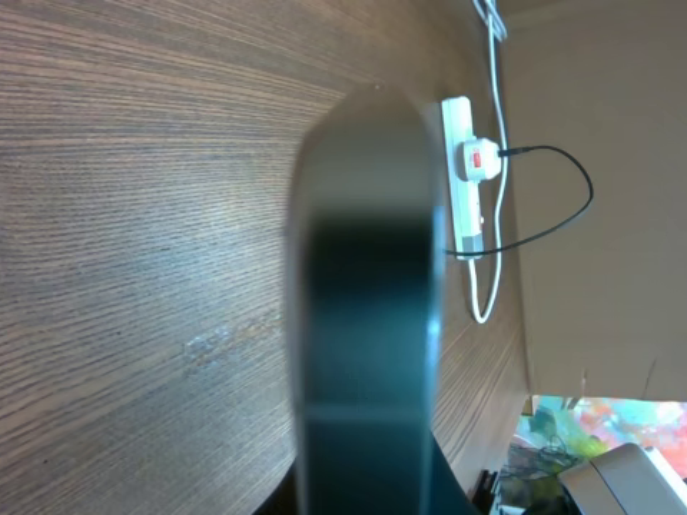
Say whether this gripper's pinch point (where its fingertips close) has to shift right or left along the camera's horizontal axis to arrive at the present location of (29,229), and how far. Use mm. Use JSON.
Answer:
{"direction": "left", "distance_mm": 118}

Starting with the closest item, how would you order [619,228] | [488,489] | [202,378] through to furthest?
1. [202,378]
2. [488,489]
3. [619,228]

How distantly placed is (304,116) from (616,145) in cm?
70.8

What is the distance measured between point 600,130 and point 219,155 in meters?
0.783

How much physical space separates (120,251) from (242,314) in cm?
7.7

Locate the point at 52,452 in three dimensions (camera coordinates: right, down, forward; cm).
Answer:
(-10.6, 7.1, 17.5)

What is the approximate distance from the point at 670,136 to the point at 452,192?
47.4cm

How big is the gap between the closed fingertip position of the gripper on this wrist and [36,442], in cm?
14.0

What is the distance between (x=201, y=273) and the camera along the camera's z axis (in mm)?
237

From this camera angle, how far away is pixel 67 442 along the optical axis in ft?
0.587

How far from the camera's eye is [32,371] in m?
0.171

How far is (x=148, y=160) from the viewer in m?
0.216

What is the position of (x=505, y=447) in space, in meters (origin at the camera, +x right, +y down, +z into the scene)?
(0.273, 0.318, 0.757)

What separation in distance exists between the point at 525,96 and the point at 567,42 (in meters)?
0.112

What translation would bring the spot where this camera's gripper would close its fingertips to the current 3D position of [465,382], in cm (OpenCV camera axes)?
(15.4, 12.9, 50.0)

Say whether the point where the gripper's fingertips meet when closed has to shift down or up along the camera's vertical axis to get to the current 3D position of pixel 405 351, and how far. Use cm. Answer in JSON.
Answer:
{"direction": "up", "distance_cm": 2.4}

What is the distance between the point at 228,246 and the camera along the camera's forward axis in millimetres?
254

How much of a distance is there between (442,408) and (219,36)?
43.0 centimetres

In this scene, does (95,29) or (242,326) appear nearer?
(95,29)

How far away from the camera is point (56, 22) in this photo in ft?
0.608

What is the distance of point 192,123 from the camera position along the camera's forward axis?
0.238 m

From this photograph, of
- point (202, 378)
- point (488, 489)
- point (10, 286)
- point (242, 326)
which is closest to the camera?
point (10, 286)

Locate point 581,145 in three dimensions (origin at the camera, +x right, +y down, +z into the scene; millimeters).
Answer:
(439, -207, 823)

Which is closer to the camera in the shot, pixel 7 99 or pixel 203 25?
pixel 7 99

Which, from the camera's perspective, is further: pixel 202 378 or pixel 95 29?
pixel 202 378

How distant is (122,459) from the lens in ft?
0.645

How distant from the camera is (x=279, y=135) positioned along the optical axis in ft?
0.972
